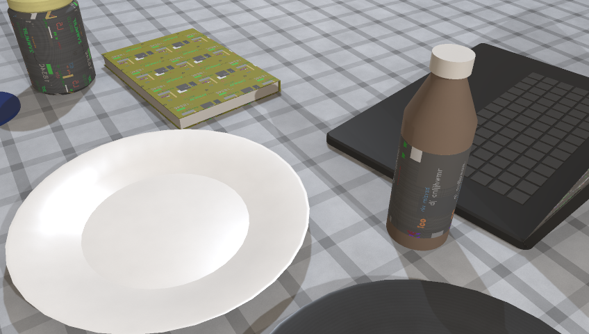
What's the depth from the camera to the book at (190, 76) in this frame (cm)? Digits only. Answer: 66.3
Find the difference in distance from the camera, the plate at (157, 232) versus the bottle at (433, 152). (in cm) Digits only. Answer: 7.2
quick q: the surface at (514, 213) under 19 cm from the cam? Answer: No
